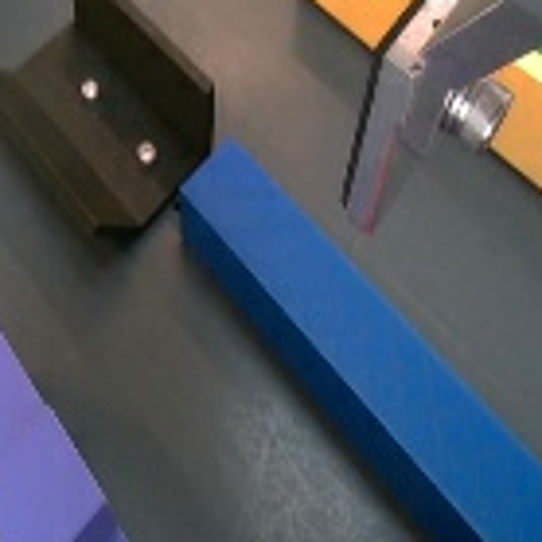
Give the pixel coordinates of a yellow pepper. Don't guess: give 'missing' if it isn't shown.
missing
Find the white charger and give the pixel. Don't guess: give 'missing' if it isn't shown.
missing
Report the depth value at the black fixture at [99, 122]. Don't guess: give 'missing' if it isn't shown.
Approximately 349 mm
